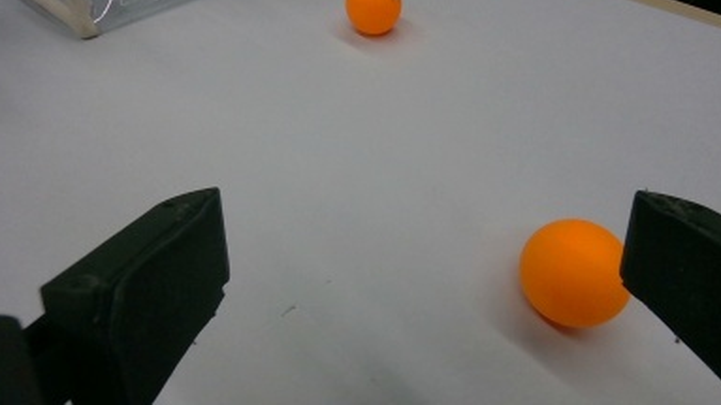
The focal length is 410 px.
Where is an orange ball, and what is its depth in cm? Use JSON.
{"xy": [571, 259], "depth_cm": 14.2}
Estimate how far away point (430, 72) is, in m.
0.270
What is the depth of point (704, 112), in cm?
25.6
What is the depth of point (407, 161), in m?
0.217
